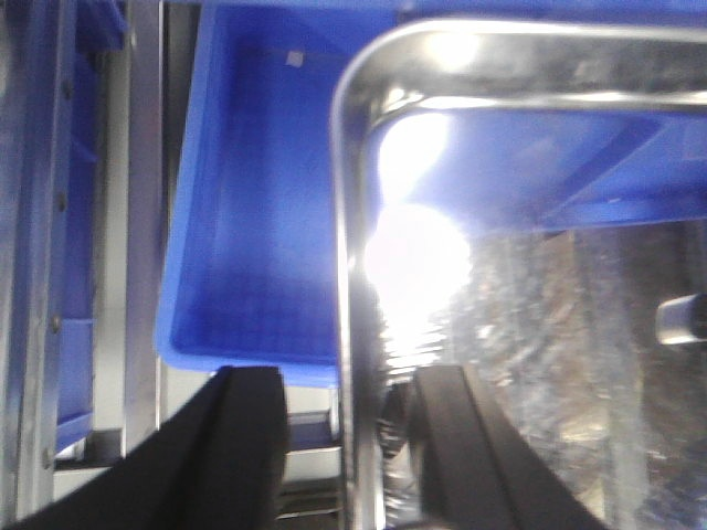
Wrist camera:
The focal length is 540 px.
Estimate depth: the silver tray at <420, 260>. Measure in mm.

It's roughly 179 millimeters from the lens.

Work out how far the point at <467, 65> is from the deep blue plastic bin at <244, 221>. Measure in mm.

Roughly 564 millimeters.

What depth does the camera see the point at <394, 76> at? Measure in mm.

Depth: 140 millimeters.

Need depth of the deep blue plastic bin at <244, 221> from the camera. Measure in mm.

That's 684 millimeters.

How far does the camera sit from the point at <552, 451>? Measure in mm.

187 millimeters from the camera.

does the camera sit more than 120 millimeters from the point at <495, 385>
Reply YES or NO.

YES

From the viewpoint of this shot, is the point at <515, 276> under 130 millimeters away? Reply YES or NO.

NO

